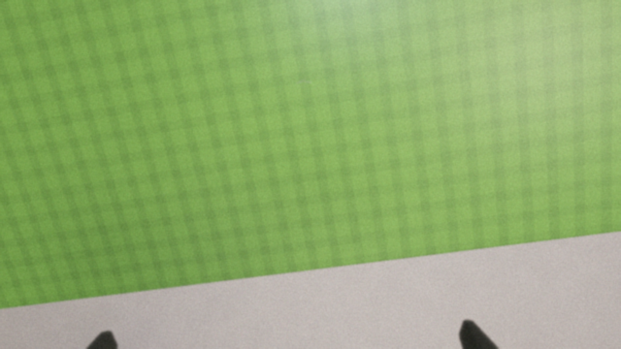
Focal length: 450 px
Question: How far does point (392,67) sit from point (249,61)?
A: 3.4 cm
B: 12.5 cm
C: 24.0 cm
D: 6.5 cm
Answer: D

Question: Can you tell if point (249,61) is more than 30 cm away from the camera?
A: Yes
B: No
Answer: B

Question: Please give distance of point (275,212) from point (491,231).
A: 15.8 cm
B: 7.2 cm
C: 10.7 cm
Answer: C

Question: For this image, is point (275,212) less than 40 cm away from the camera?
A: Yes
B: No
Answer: A

